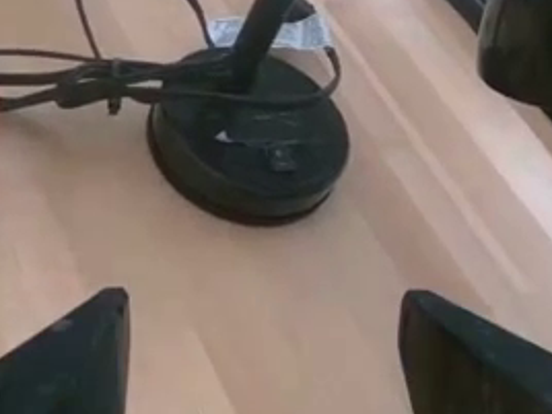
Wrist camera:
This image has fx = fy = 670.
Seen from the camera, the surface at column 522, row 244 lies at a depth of 47.5 cm.
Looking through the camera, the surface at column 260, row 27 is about 39.5 cm away.
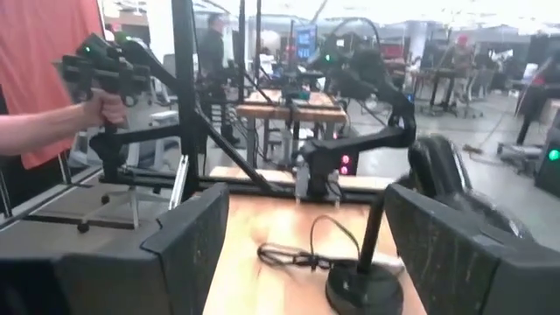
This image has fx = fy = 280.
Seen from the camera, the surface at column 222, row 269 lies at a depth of 53.3 cm.
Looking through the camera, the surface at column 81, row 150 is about 188.8 cm away.
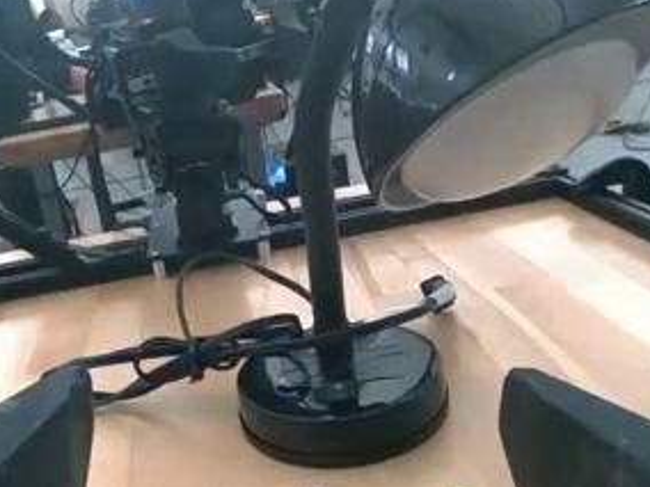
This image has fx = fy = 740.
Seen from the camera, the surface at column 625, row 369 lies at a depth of 46.1 cm.
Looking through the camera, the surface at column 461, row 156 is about 28.1 cm away.
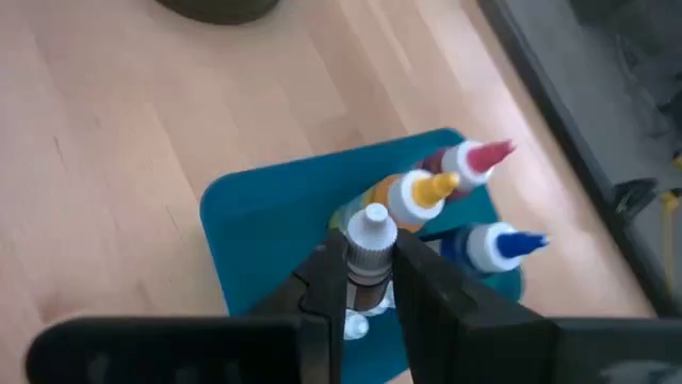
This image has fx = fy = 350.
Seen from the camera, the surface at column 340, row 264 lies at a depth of 8.2 cm.
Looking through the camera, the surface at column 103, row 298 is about 19.3 cm away.
